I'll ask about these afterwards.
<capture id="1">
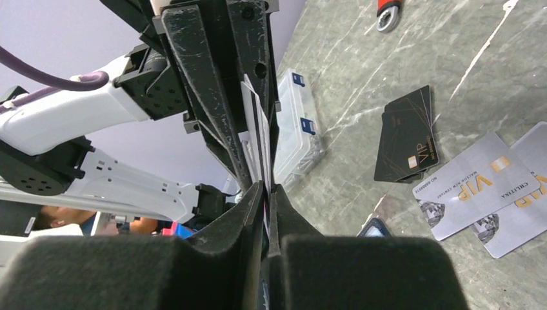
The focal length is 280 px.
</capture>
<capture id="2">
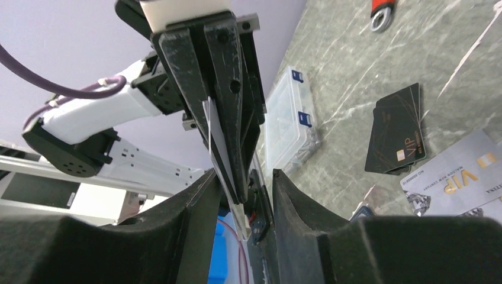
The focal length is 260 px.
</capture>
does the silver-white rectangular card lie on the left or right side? Right.
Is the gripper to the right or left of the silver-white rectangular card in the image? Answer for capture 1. Left.
